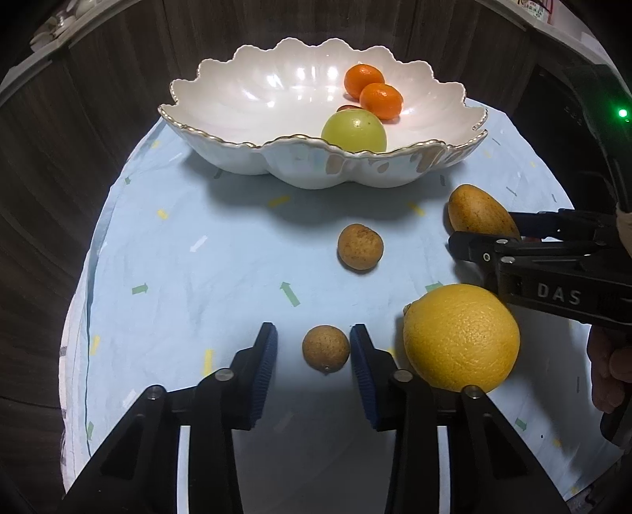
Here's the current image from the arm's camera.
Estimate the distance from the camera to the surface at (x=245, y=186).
Around 0.169 m.
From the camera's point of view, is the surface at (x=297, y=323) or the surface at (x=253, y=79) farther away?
The surface at (x=253, y=79).
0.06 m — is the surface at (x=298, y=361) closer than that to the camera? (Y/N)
N.
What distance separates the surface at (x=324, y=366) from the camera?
Around 0.107 m.
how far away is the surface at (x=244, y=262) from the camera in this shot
Around 0.142 m.
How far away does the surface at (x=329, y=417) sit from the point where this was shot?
Around 0.105 m.
